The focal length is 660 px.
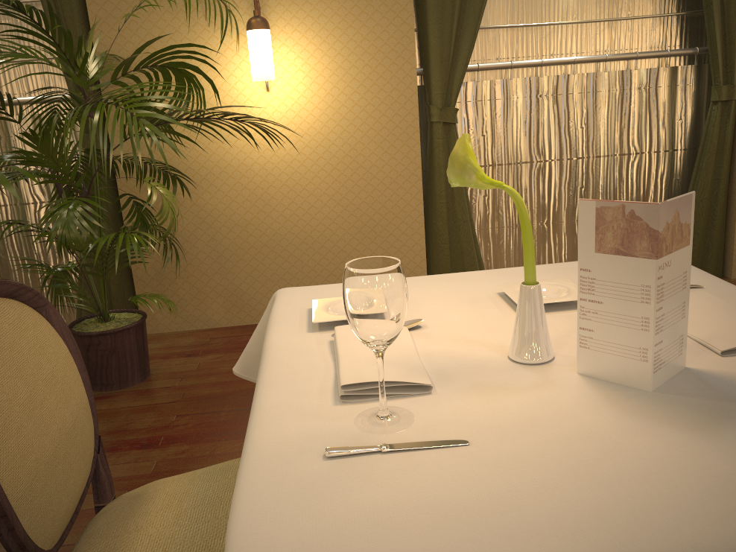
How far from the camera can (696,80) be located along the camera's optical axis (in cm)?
384

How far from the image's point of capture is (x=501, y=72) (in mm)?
3791

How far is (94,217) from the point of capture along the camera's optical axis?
3247 millimetres

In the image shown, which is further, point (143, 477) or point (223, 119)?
point (223, 119)

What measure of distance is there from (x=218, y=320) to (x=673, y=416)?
3.16m

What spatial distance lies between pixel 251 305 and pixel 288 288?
7.22ft

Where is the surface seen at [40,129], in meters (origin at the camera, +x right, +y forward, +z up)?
(-1.31, 2.64, 0.59)

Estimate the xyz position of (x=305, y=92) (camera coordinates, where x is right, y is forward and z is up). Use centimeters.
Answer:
(-33, 351, 98)

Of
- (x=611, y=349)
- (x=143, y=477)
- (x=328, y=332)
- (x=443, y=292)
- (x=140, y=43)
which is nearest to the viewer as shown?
(x=611, y=349)

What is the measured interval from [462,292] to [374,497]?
81 centimetres

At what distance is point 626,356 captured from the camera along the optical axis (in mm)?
967

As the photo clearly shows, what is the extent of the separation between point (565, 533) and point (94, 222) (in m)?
2.44

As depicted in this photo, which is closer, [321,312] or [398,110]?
[321,312]

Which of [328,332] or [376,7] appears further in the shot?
[376,7]

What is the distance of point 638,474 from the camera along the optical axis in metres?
0.76

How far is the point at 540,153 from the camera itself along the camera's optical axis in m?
3.87

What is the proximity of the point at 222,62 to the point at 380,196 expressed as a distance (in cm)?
109

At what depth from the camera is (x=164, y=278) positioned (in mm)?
3691

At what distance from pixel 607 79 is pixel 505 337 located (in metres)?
3.09

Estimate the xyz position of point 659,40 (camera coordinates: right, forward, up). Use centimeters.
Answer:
(168, 382, 136)

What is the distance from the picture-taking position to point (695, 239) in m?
3.91

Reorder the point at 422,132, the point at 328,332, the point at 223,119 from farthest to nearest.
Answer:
1. the point at 422,132
2. the point at 223,119
3. the point at 328,332

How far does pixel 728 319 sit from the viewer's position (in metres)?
1.16
